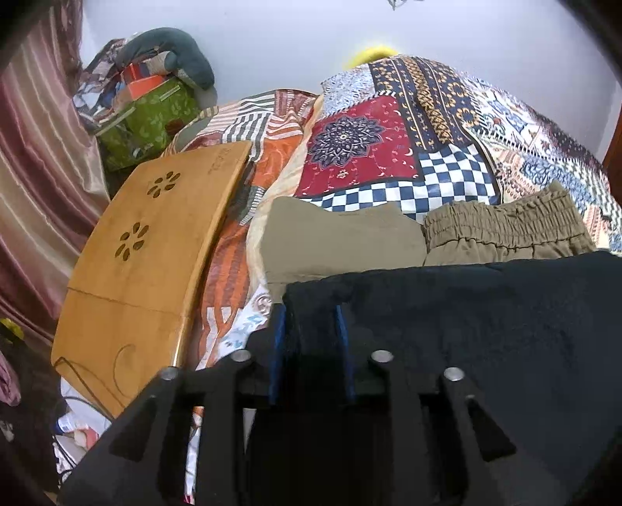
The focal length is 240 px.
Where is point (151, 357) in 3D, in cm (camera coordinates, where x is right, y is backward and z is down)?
(-18.0, -20.4, 11.8)

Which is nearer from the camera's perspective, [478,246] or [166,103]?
[478,246]

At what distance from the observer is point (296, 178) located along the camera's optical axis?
32.8 centimetres

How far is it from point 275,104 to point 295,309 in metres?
0.639

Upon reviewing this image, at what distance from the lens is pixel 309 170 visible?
1.047 feet

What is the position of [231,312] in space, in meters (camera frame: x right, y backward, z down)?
(-0.097, -0.268, 0.073)

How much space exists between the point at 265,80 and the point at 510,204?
1263 millimetres

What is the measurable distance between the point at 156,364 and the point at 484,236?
34.2cm

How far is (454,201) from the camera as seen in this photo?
0.623 ft

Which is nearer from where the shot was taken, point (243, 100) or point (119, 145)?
point (243, 100)

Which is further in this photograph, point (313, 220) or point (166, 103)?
point (166, 103)

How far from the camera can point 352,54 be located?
2.810 feet

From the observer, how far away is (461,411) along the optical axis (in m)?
0.047

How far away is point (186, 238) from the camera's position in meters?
0.293

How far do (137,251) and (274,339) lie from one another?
0.321 metres

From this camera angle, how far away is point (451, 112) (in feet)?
0.918

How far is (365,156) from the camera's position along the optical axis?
10.72 inches

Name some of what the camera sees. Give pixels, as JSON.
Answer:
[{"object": "black pants", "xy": [485, 331]}]
